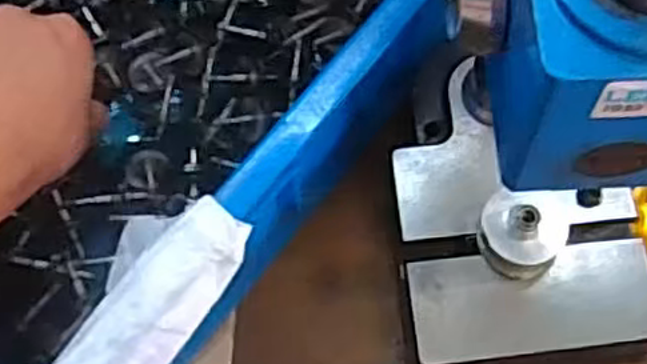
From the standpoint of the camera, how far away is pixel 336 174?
49.9cm

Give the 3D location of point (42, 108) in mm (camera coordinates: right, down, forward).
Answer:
(-117, -31, 382)

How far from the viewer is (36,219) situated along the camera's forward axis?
468 millimetres

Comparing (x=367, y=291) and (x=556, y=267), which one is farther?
(x=367, y=291)

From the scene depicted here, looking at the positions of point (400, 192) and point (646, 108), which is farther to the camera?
point (400, 192)

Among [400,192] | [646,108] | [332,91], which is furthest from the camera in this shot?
[400,192]

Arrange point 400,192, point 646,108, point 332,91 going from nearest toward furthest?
point 646,108
point 332,91
point 400,192

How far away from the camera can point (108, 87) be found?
504mm

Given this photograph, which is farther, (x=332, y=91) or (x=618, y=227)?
(x=618, y=227)

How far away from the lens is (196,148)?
48.5 cm

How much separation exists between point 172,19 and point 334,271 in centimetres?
17.5

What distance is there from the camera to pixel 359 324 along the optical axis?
1.579ft

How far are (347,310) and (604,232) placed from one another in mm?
146

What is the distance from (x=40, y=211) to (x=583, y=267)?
0.908 feet

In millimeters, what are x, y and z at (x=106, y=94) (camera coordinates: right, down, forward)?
(-120, -50, 504)

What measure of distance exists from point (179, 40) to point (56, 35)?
4.35 inches

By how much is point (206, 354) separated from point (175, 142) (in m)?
0.115

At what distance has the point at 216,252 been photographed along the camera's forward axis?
0.357m

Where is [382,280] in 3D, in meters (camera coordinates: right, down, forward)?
(0.033, 0.054, 0.487)

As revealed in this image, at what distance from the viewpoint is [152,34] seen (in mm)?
516

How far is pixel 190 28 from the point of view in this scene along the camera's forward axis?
0.518 meters

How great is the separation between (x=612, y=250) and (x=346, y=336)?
0.492 feet

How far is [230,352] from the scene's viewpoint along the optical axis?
47.3 cm
